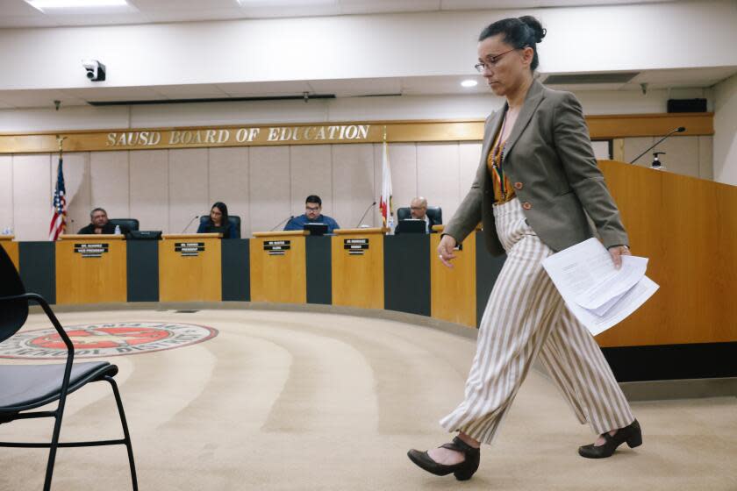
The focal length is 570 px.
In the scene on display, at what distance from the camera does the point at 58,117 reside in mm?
9000

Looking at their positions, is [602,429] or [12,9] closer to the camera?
[602,429]

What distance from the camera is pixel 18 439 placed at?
7.04 feet

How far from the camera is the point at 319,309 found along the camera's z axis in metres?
6.36

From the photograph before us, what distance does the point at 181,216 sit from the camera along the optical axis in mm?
8969

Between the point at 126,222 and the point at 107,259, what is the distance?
1.14 metres

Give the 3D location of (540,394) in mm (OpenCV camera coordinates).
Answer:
(837, 727, 2758)

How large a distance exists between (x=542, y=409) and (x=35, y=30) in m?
8.22

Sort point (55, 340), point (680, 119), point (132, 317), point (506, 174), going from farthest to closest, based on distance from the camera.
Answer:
point (680, 119) → point (132, 317) → point (55, 340) → point (506, 174)

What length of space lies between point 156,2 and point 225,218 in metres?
2.78

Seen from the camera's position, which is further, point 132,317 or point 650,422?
point 132,317

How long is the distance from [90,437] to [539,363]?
89.2 inches

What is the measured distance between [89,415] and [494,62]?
2.15m

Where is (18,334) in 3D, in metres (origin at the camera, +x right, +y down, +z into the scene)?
(-2.97, 0.76, 4.82)

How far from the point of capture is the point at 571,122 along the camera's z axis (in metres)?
1.59

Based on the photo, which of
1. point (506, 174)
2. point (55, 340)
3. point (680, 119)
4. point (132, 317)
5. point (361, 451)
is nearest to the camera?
point (506, 174)

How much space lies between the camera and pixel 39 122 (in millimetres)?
9016

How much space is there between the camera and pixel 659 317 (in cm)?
261

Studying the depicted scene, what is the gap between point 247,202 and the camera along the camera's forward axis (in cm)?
895

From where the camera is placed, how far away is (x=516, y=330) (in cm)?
160

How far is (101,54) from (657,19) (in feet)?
23.8

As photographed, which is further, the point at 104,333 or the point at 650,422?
the point at 104,333

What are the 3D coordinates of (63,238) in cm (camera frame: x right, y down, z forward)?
(-372, -9, 693)
